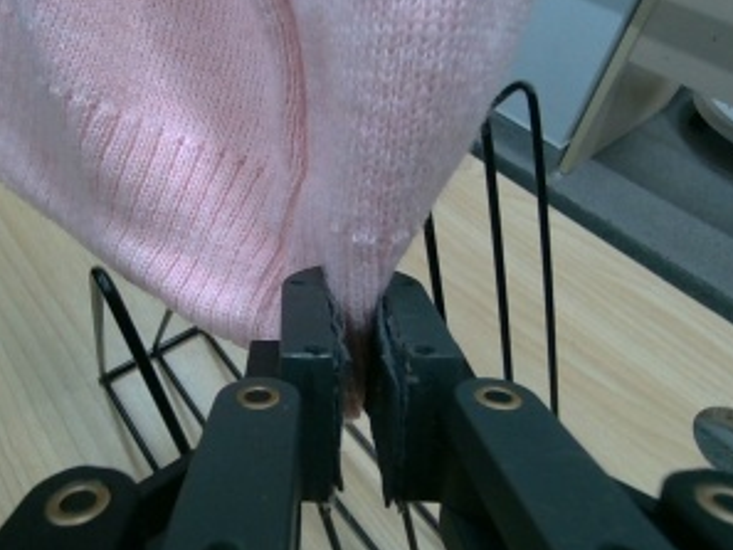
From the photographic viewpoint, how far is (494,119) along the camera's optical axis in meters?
1.553

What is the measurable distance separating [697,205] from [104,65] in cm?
162.1

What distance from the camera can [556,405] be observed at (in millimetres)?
312

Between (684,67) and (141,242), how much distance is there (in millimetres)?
1346

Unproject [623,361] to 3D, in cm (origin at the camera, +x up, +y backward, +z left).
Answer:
(-5.3, -34.6, -15.4)

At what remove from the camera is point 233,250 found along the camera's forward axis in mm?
138

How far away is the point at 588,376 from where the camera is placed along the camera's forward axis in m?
0.334

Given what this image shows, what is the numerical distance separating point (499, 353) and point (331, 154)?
0.878 ft

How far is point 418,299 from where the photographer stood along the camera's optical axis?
97 millimetres

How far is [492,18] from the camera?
0.078 m

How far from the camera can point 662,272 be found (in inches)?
50.81

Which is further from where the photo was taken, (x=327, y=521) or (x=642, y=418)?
(x=642, y=418)

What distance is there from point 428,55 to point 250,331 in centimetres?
8.8

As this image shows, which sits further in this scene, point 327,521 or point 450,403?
point 327,521

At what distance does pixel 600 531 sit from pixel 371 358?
5.2cm

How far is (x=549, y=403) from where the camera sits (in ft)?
1.038

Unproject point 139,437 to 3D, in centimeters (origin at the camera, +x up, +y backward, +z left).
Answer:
(-8.4, -26.3, 11.7)

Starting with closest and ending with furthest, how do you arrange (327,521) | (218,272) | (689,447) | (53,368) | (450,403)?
(450,403)
(218,272)
(327,521)
(53,368)
(689,447)

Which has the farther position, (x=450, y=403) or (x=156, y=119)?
(x=156, y=119)

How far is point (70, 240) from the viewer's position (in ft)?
1.137

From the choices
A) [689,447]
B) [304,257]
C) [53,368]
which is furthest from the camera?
[689,447]

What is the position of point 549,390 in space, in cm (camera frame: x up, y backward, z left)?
(-6.6, -32.0, -10.3)

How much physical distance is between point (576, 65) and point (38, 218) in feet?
4.210
